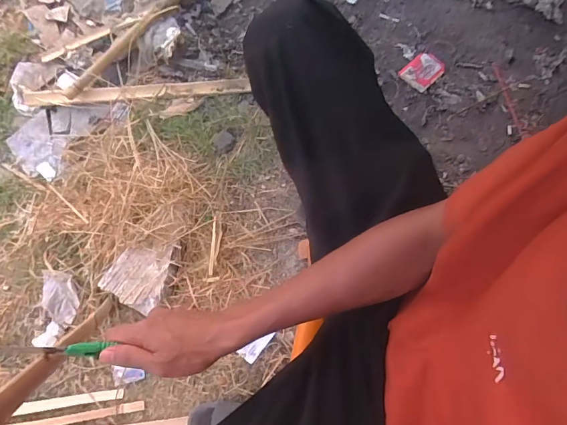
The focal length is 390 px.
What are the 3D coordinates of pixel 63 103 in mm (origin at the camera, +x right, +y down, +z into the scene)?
(-528, -261, 939)

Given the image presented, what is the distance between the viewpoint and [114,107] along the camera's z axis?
93.9cm

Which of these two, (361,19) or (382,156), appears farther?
(361,19)

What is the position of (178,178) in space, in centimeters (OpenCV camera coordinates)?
(-23.0, -7.5, 85.5)

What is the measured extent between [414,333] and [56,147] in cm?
89.4

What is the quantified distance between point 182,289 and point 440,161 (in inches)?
25.36

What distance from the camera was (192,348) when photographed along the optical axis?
38.1cm

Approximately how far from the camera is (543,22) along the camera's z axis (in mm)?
1017

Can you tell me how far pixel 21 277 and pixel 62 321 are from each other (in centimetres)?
13.7

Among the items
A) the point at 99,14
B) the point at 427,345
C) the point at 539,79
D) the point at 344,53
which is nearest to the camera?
the point at 427,345

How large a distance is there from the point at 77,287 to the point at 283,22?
66.7 cm

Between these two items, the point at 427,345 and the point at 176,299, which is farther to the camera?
the point at 176,299

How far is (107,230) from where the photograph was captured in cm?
80.0

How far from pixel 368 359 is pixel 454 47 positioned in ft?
2.89

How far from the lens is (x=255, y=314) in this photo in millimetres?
396

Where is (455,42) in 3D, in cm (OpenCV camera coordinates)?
(43.6, -43.1, 99.1)

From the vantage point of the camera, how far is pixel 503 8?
3.377 feet

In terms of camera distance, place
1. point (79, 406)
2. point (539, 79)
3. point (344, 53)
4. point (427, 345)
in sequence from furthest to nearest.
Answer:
point (539, 79) → point (79, 406) → point (344, 53) → point (427, 345)

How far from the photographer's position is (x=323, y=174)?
46.7 cm

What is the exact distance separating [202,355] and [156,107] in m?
0.72

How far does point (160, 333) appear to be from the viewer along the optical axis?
15.33 inches

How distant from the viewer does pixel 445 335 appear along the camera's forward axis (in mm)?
358

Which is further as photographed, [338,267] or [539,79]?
[539,79]
